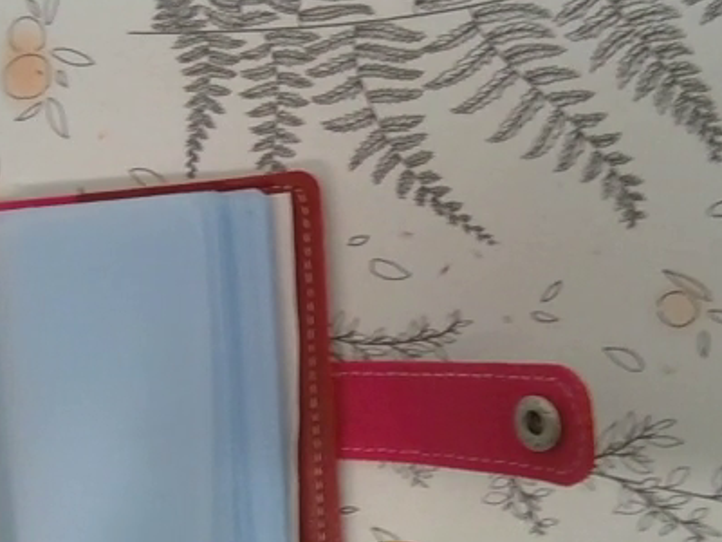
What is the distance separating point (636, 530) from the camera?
147 millimetres

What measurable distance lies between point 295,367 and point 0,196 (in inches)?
3.40

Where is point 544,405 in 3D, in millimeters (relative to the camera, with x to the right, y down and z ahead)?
(33, 25, 130)

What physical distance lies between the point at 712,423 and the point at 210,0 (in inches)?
5.54

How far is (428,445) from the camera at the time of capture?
0.147 m

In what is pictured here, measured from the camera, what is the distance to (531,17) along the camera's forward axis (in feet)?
0.506

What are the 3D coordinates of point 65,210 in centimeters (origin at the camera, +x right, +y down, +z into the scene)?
(-6.7, -1.4, 15.9)

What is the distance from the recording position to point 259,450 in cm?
15.0

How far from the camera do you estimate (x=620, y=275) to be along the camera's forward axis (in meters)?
0.150

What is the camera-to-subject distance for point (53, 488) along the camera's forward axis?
0.157m

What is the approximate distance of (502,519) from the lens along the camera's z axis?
5.93 inches

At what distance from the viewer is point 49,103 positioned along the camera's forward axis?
6.64 inches

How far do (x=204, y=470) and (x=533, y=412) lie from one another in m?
0.071

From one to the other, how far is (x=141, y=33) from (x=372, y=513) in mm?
122

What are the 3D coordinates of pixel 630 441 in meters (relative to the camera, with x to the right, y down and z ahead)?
(0.055, 0.035, 0.148)

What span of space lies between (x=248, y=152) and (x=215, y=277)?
0.098 ft

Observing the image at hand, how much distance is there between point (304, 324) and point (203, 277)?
2.4 cm

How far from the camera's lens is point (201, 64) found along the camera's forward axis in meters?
0.164
